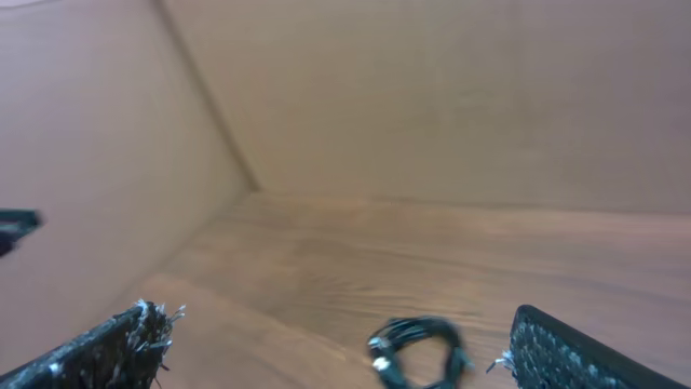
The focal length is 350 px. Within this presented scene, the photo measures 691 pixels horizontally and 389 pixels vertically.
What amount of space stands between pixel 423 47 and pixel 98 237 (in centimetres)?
87.2

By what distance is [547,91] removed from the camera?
1.710ft

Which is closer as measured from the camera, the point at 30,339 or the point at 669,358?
the point at 669,358

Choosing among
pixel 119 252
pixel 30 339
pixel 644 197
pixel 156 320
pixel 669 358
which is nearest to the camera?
pixel 156 320

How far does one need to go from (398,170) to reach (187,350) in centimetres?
55.7

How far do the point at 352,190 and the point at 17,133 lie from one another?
751mm

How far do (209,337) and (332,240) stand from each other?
309 millimetres

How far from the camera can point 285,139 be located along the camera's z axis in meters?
0.942

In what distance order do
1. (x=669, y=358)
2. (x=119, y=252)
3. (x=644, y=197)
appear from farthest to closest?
(x=119, y=252)
(x=644, y=197)
(x=669, y=358)

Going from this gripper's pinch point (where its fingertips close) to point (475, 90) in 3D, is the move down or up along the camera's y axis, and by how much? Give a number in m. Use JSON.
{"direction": "up", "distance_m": 0.205}

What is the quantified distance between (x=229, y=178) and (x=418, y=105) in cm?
72.3

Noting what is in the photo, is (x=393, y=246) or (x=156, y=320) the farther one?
(x=393, y=246)

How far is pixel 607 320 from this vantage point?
0.430 meters

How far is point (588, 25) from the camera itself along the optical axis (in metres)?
0.450

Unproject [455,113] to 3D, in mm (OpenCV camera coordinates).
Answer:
(202, -141, 626)

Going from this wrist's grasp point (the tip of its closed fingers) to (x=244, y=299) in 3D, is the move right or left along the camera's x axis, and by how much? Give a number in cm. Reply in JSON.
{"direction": "left", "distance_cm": 20.1}

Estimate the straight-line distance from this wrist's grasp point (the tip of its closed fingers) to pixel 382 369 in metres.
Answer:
0.409

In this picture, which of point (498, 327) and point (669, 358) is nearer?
point (669, 358)

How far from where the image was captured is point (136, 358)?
7.9cm

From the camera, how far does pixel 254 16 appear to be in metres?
0.751

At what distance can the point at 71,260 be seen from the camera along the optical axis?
2.705 ft

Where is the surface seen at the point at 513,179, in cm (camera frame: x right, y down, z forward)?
(31.2, -2.3, 63.7)

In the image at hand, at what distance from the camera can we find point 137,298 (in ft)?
2.868

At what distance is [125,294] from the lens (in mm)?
915

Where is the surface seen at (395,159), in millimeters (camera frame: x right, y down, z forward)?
(116, -72, 765)

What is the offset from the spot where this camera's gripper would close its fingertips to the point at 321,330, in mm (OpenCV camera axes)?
(-35, 194, 487)

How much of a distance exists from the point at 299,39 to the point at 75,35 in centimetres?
55.5
